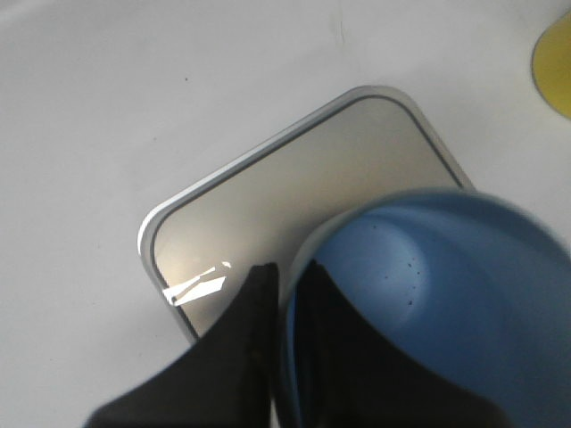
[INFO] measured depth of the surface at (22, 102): 9 inches
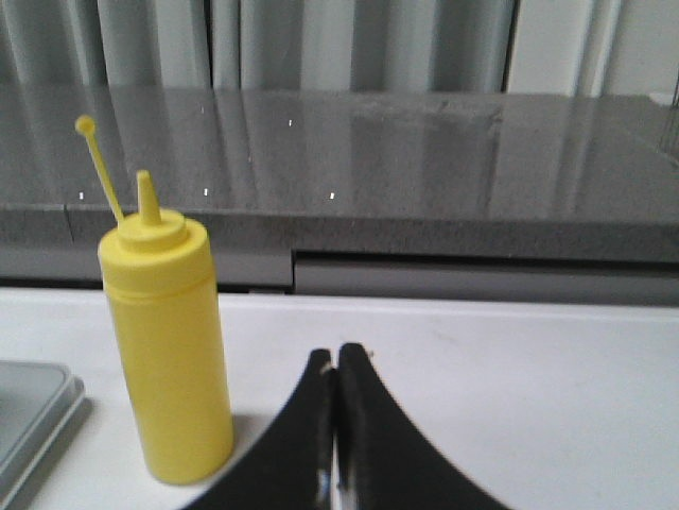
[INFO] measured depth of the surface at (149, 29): 42 inches
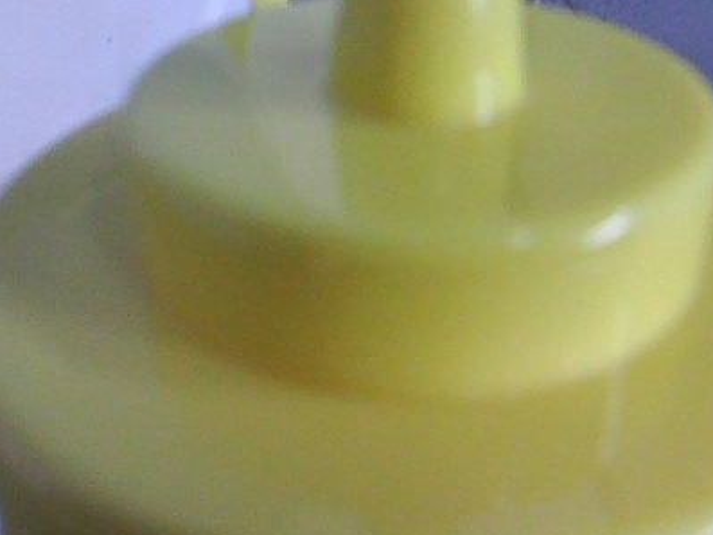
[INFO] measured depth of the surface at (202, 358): 2 inches
